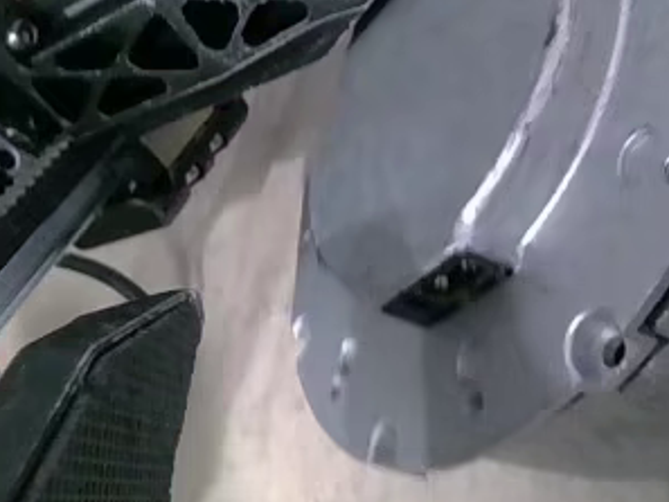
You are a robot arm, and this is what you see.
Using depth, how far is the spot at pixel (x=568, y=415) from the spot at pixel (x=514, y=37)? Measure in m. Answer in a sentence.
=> Measured point to point, the spot at pixel (x=568, y=415) and the spot at pixel (x=514, y=37) are 0.042 metres apart.
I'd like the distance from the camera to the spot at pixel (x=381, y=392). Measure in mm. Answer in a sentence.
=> In camera coordinates, the spot at pixel (x=381, y=392) has a depth of 106 millimetres.
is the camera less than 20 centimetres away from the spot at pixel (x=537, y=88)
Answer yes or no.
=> yes
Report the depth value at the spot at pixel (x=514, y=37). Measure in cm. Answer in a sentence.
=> The range from the camera to the spot at pixel (x=514, y=37) is 9.6 centimetres.
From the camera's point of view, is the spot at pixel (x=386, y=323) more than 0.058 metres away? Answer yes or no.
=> yes
